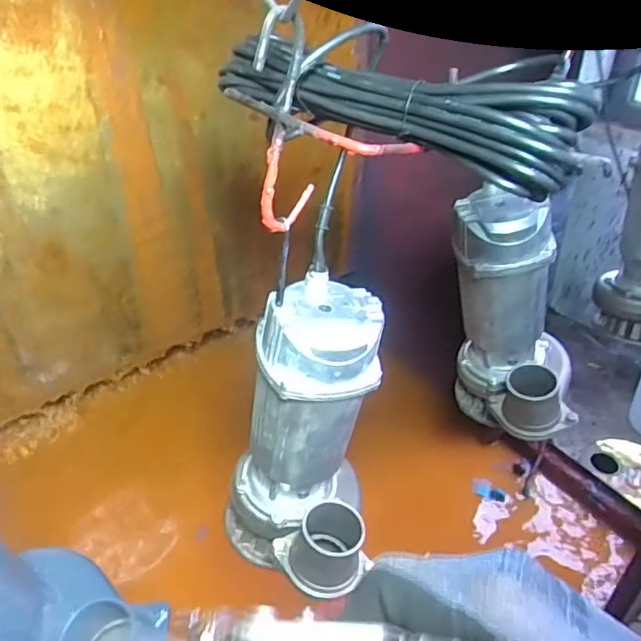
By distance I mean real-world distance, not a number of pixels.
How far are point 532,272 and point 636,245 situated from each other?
1.247ft

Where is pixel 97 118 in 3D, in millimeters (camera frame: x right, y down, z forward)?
(-435, -393, 1113)

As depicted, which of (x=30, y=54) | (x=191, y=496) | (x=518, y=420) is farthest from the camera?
(x=191, y=496)

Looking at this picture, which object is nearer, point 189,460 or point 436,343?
point 189,460

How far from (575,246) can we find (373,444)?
4.297 feet

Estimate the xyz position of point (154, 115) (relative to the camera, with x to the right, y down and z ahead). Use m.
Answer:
(-0.340, -0.421, 1.173)

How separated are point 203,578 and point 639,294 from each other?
3.698 ft

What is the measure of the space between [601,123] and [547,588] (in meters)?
2.560

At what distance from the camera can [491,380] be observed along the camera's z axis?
0.922 m

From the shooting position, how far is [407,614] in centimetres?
21.3

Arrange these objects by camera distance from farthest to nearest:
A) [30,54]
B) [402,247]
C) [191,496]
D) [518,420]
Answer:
[402,247], [191,496], [30,54], [518,420]

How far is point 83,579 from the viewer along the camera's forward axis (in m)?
0.655

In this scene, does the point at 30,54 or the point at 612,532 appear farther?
the point at 612,532

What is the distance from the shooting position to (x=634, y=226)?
103.3 centimetres

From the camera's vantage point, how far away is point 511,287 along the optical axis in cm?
78.0

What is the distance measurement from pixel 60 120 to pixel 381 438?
149.7 cm

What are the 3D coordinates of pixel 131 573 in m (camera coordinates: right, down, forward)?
(-0.468, 0.626, 1.413)

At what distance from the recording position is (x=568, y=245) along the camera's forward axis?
2.573 m

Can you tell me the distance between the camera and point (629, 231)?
3.417ft

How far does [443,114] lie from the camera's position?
420 millimetres

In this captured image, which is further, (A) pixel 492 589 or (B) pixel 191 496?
(B) pixel 191 496

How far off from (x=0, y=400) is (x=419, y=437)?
1.249 metres

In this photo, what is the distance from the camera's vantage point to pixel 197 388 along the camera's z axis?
163.6 centimetres
